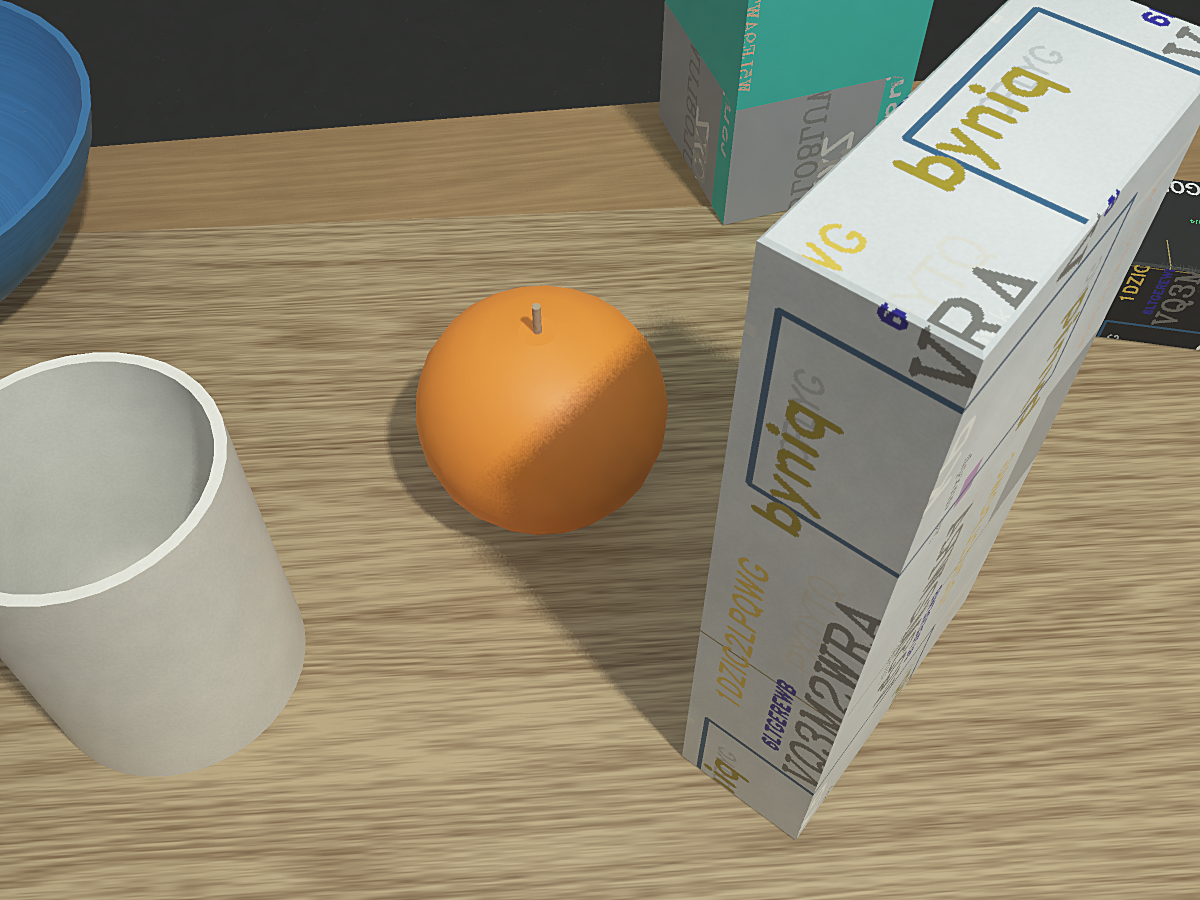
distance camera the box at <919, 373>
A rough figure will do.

176 millimeters

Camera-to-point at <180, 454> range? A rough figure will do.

328 millimeters

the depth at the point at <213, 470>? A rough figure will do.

279 millimeters

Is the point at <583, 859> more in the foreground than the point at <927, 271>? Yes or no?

no

